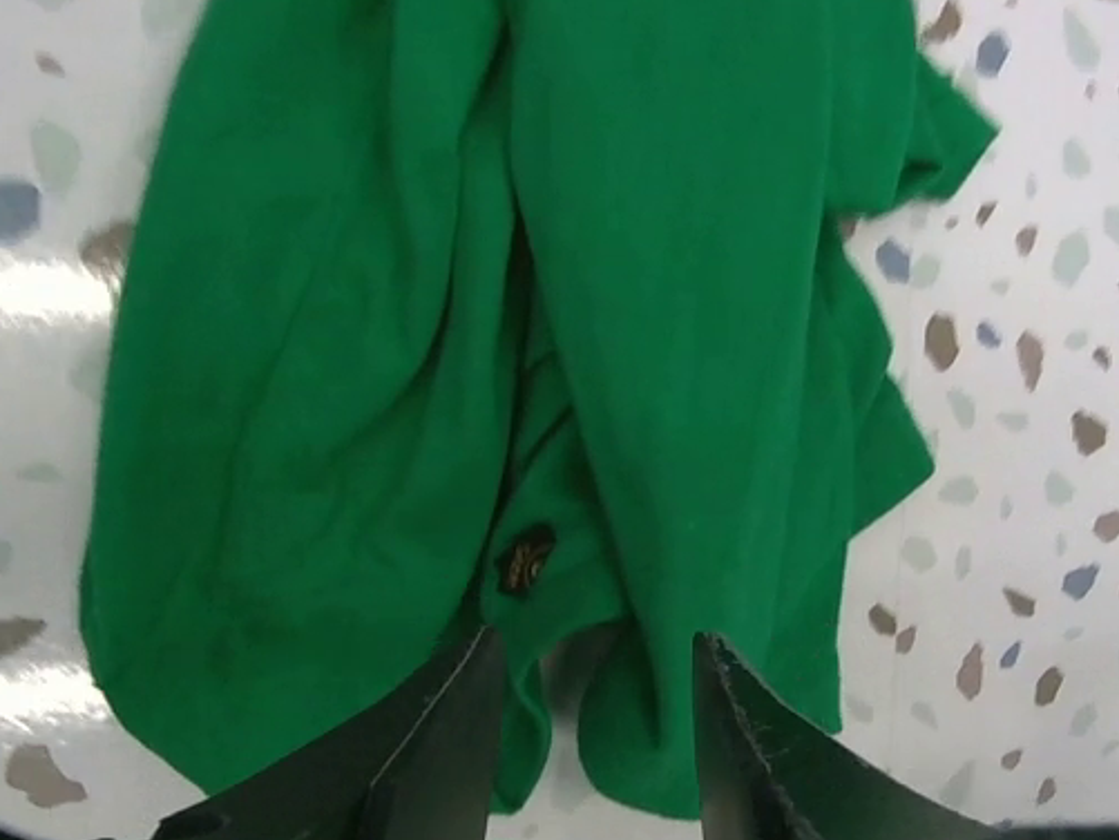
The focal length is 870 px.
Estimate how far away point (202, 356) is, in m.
0.205
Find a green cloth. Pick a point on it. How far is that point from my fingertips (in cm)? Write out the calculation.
Where the fingertips would meet: at (593, 649), depth ≈ 14.8 cm
Green cloth: at (501, 336), depth ≈ 21.2 cm
Forward = object depth - fingertip depth = 21.2 - 14.8 = 6.4 cm
Right of the fingertips ≈ -2.6 cm
Down from the fingertips ≈ -6.6 cm
Distance = sqrt(forward^2 + right^2 + down^2) = sqrt(6.4^2 + (-2.6)^2 + (-6.6)^2) = 9.6 cm
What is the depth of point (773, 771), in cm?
8.7
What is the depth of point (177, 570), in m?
0.205
